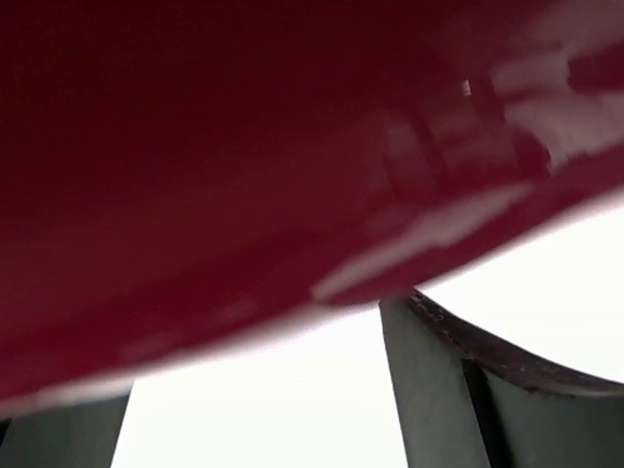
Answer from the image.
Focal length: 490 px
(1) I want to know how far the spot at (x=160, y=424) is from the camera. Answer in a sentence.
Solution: It's about 22.5 cm away.
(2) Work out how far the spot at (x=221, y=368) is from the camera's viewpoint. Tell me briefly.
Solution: Looks like 23.3 cm.
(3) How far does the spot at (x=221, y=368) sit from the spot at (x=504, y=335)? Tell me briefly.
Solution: 15.5 cm or so.
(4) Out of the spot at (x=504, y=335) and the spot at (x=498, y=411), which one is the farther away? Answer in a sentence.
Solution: My answer is the spot at (x=504, y=335).
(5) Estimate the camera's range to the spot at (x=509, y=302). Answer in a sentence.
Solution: The spot at (x=509, y=302) sits about 27.6 cm away.
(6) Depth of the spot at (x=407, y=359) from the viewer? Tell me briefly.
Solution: About 11.9 cm from the camera.
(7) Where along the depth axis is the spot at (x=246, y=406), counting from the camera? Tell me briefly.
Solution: Close to 23.6 cm.
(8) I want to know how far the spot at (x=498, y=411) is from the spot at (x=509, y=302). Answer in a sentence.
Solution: My estimate is 22.3 cm.
